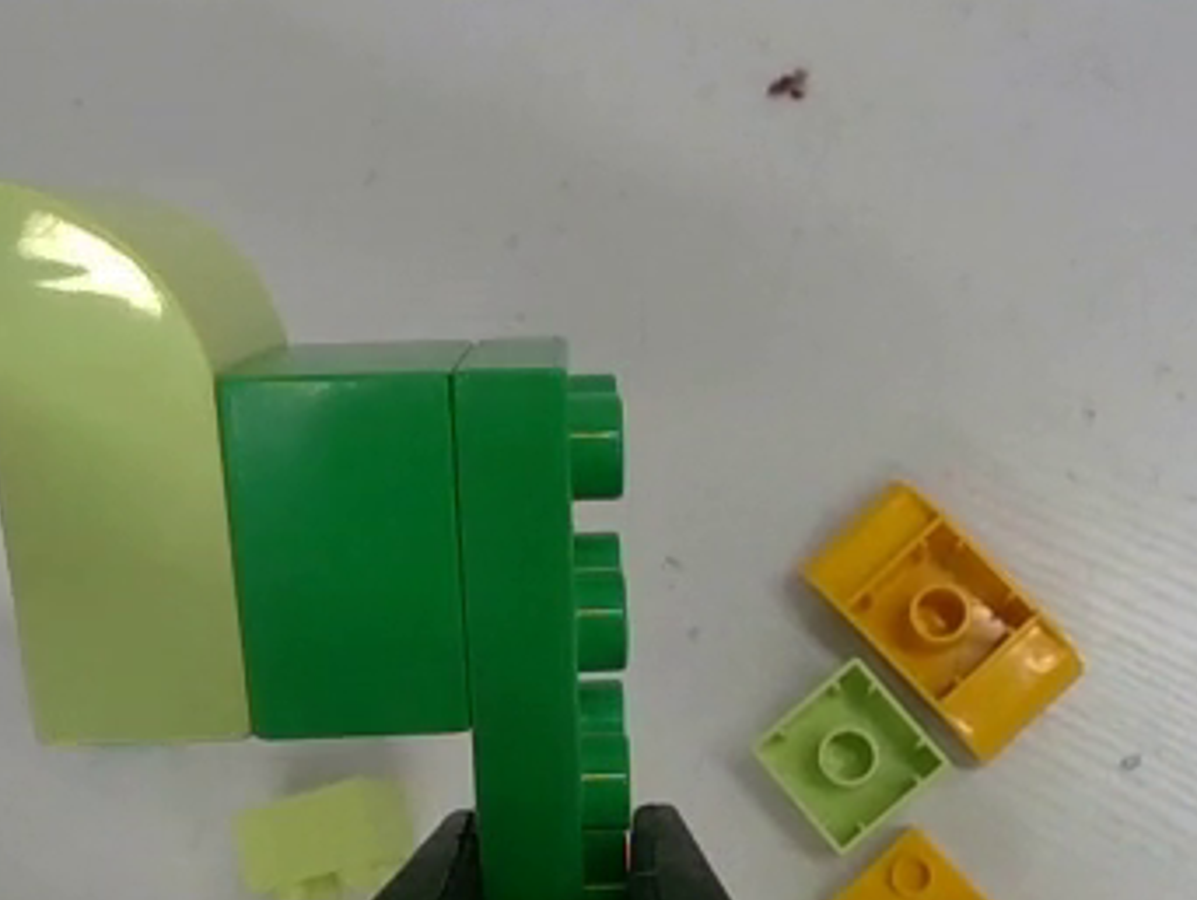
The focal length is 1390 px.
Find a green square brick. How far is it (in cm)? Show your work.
Position in the image: (845, 754)
Opposite edges: (796, 800), (905, 707)
Size in pixels = sqrt((905 - 796)**2 + (800 - 707)**2) = 143 px
Real size ~ 3.2 cm
Distance from the camera = focal length * real size / size in pixels = 1390 * 3.2 / 143 = 31.1 cm
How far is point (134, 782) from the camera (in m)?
0.352
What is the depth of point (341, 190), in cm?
36.3
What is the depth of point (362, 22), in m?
0.368
